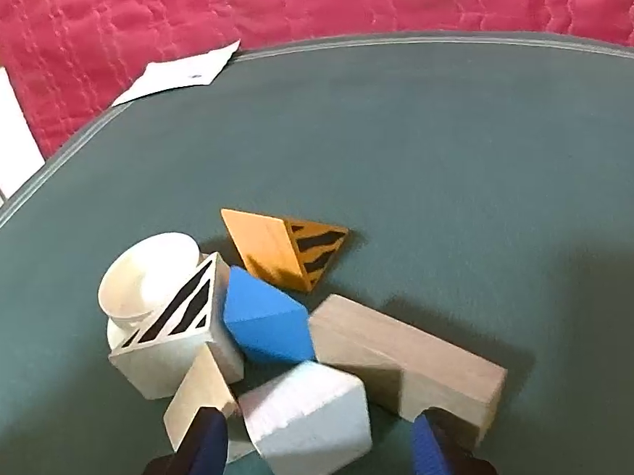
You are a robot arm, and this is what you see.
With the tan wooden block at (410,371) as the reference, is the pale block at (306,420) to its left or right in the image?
left

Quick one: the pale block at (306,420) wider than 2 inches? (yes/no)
no

